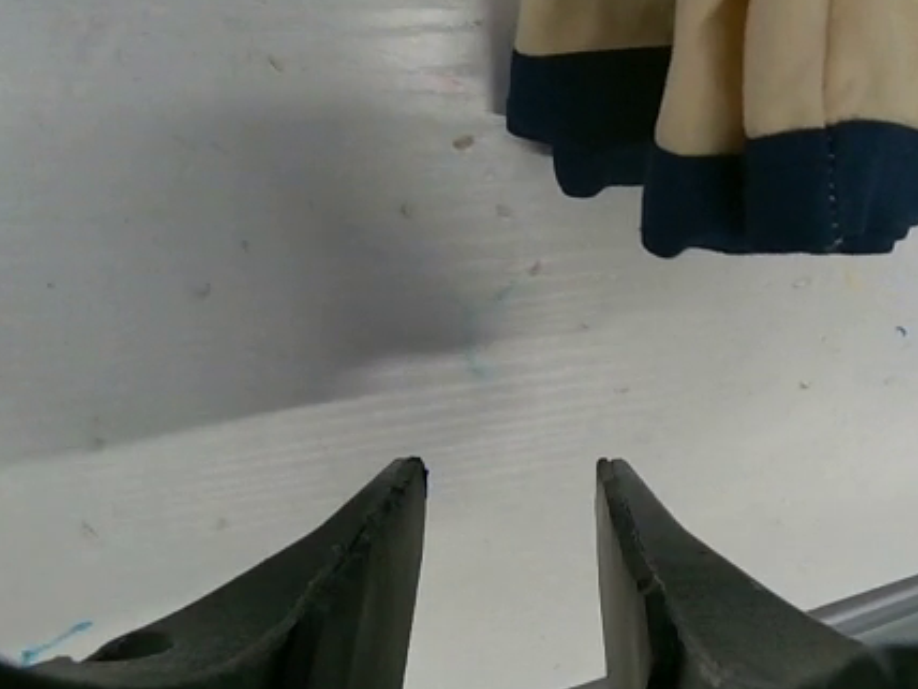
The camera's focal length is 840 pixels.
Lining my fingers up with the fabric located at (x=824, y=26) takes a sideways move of 4 centimetres right.
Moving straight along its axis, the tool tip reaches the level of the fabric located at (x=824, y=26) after 2 centimetres.
